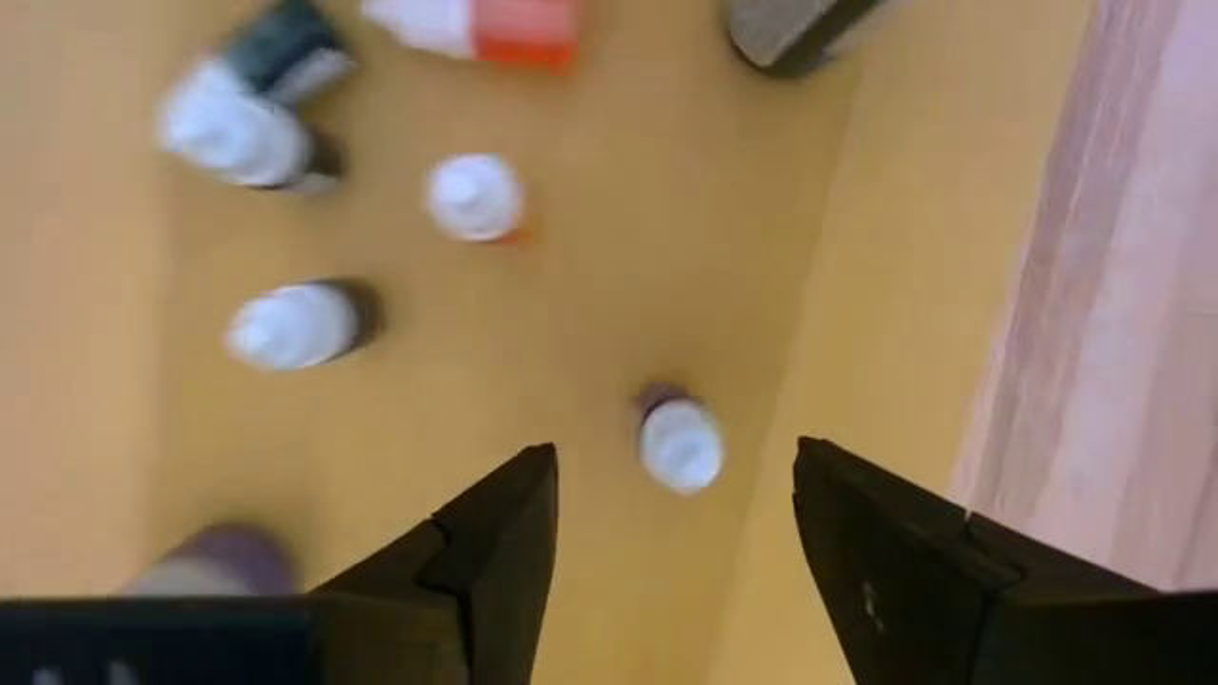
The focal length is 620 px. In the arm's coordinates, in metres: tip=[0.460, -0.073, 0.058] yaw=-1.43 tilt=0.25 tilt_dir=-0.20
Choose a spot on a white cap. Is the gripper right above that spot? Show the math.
White cap: pixel (680, 442)
Spot straight below the gripper: (642, 408)
Offset right in the image ~ 0.007 m
Offset up in the image ~ -0.004 m
Image right, in the arm's axes = (cos(yaw), sin(yaw)) = (cos(-1.43), sin(-1.43)) = (0.140, -0.990)
Image up, in the arm's axes = (-sin(yaw), cos(yaw)) = (0.990, 0.140)
Move = offset right * image right + offset up * image up = 0.007 * (0.140, -0.990) + (-0.004) * (0.990, 0.140) = (-0.003, -0.007) m
Target = tip + move = (0.460, -0.073) + (-0.003, -0.007) = (0.457, -0.080) m
Length of the move = sqrt((-0.003)**2 + (-0.007)**2) = 0.008 m
Lined up (within 0.02 m)? 0.008 < 0.02, so yes
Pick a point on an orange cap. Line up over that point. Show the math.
Orange cap: pixel (476, 29)
Spot straight below the gripper: (642, 408)
Offset right in the image ~ -0.037 m
Offset up in the image ~ 0.087 m
Image right, in the arm's axes = (cos(yaw), sin(yaw)) = (cos(-1.43), sin(-1.43)) = (0.140, -0.990)
Image up, in the arm's axes = (-sin(yaw), cos(yaw)) = (0.990, 0.140)
Move = offset right * image right + offset up * image up = -0.037 * (0.140, -0.990) + 0.087 * (0.990, 0.140) = (0.081, 0.049) m
Target = tip + move = (0.460, -0.073) + (0.081, 0.049) = (0.541, -0.024) m
Length of the move = sqrt(0.081**2 + 0.049**2) = 0.095 m
Lined up already (within 0.02 m)? 0.095 >= 0.02, so no
